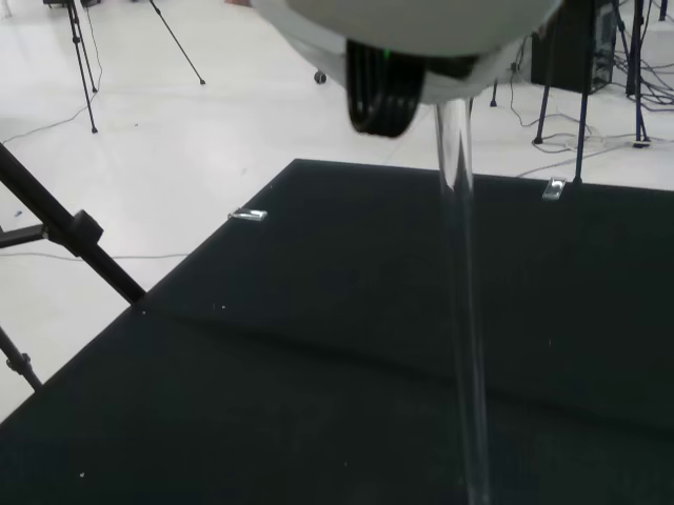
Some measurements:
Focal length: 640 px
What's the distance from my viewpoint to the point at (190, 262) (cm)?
about 69.1 centimetres
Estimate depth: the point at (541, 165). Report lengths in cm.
about 228.2 centimetres
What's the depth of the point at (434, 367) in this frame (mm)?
about 517 millimetres
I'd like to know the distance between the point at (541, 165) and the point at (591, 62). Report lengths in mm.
about 569 millimetres
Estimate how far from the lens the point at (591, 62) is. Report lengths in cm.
about 253.2 centimetres
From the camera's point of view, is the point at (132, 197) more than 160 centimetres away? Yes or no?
yes
